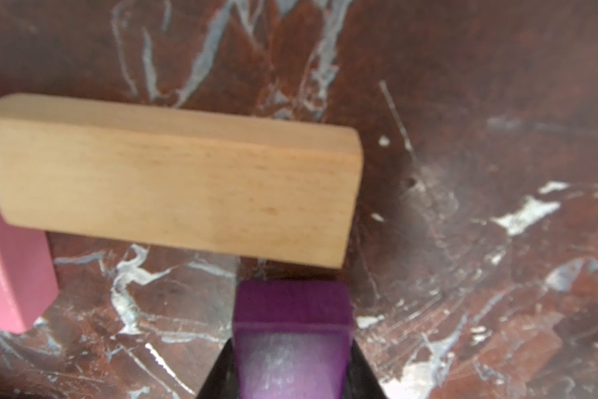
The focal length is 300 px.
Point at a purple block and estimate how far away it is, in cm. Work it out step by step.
Position in the image: (293, 320)
Endpoints: (236, 361), (347, 361)
Size in the image = 347 − 236 = 111 px
Actual size ≈ 2.9 cm
Depth = focal length × actual size ÷ size in the image = 300 × 2.9 ÷ 111 = 7.8 cm
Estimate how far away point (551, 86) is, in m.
0.06
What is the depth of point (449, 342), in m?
0.09
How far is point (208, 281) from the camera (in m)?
0.09
